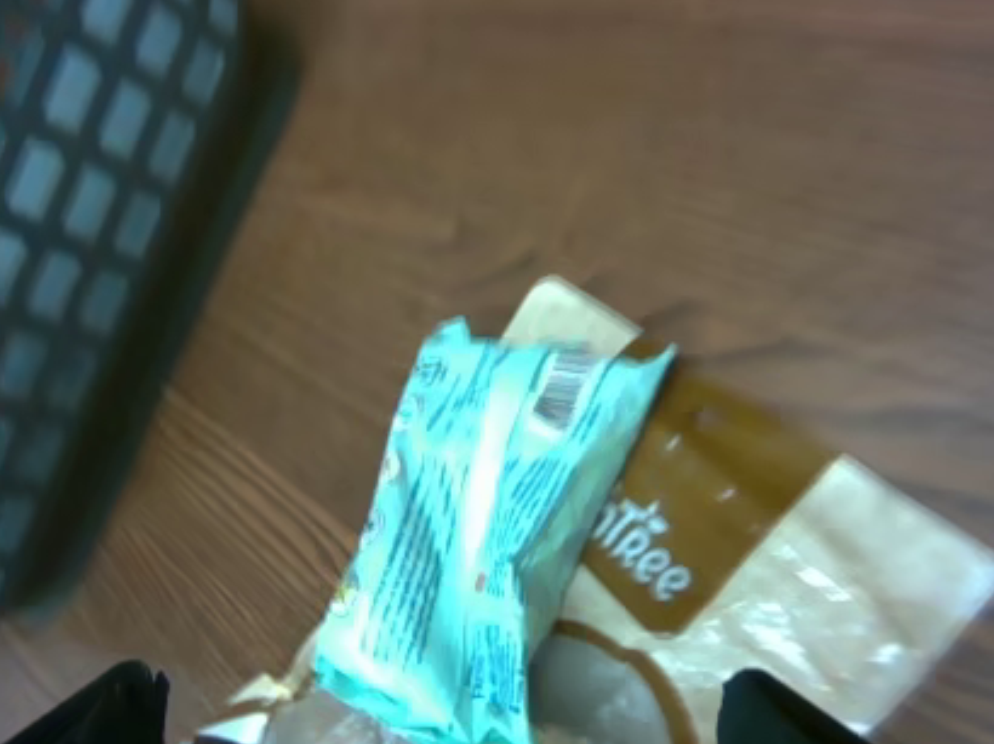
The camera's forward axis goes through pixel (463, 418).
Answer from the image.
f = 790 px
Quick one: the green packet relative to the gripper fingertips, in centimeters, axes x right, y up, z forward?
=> (1.4, 3.3, 12.3)
